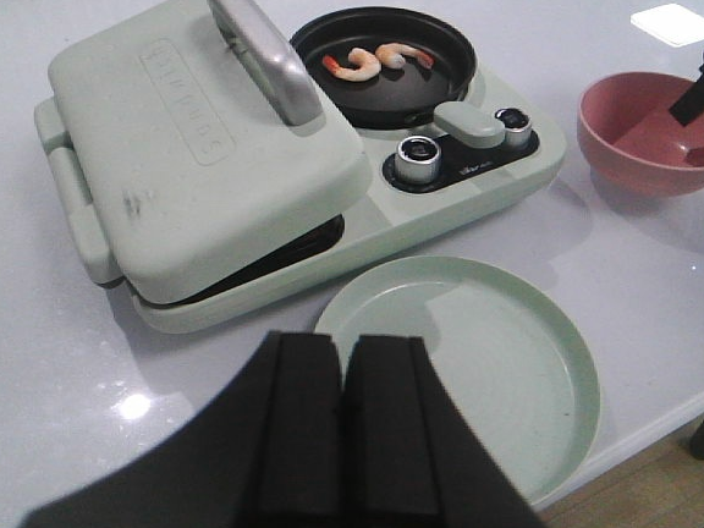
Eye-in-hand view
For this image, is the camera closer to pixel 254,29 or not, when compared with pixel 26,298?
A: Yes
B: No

A

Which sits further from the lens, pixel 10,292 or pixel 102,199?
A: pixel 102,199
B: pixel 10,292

B

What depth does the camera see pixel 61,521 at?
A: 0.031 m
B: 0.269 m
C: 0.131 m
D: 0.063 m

D

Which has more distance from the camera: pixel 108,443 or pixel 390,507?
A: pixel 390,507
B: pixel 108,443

B

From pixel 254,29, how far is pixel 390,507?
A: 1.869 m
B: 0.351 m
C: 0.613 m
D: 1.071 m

B

